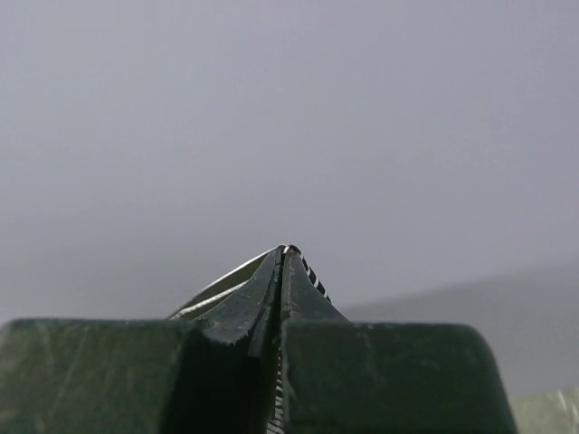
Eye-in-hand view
### For this image, determine the depth of the spot at pixel x=409, y=212.
32.0 cm from the camera.

### depth of the spot at pixel x=357, y=202
About 31.5 cm from the camera.

### What's the distance to the spot at pixel x=139, y=46 from the camera position?
24.7 cm or so.

### What is the depth value of the spot at pixel x=362, y=231?
It's roughly 33.5 cm from the lens.

